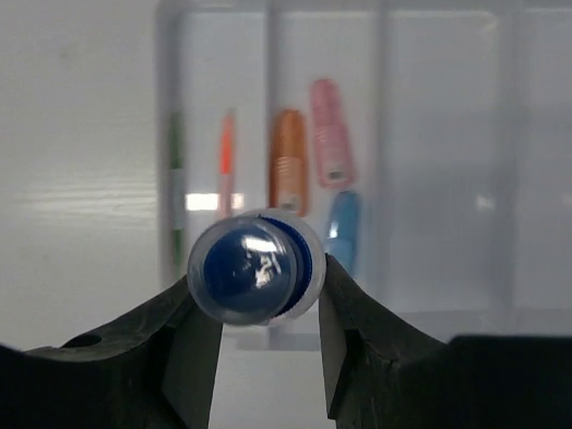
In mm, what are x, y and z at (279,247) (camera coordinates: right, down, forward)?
(-1, 7, 91)

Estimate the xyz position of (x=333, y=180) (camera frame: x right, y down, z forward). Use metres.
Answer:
(0.037, -0.026, 0.332)

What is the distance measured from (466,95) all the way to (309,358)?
0.249m

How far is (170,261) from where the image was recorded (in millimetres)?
353

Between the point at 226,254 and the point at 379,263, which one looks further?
the point at 379,263

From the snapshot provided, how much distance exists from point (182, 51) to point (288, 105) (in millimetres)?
94

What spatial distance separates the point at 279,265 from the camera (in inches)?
3.51

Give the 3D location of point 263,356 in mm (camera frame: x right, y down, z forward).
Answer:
(-19, 119, 360)

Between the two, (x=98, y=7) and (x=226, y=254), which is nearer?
(x=226, y=254)

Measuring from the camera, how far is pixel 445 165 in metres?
0.339

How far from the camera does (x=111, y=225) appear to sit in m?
0.352

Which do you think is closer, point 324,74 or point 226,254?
point 226,254

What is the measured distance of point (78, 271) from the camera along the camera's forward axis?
0.356 meters

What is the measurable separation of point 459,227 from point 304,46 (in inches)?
7.48

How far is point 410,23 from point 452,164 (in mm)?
115

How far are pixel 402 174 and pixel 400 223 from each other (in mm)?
39

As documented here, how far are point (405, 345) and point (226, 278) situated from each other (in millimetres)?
37

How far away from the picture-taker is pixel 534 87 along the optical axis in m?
0.333

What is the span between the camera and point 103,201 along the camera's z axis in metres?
0.351

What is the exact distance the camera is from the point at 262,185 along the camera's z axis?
1.126 feet

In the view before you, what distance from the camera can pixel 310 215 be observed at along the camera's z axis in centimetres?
34.5
